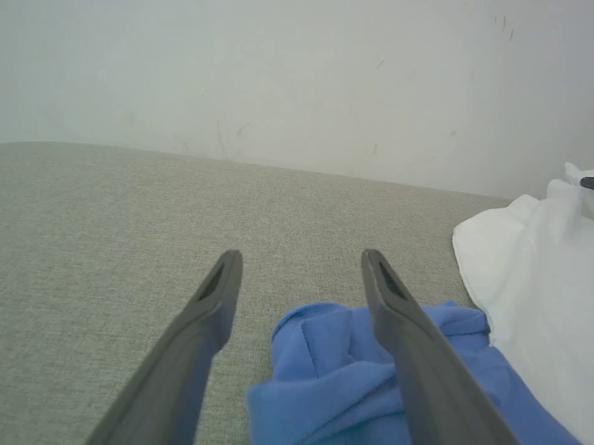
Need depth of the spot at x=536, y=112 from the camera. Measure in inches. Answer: 18.4in.
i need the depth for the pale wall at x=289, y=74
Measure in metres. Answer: The pale wall at x=289, y=74 sits about 0.452m away.
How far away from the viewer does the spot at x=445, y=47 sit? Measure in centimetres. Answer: The spot at x=445, y=47 sits about 41.9cm away.
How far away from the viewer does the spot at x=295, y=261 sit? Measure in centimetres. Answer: 21.7cm from the camera.
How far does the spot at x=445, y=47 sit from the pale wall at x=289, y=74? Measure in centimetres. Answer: ~23.1cm
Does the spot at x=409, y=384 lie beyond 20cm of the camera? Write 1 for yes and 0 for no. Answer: 0
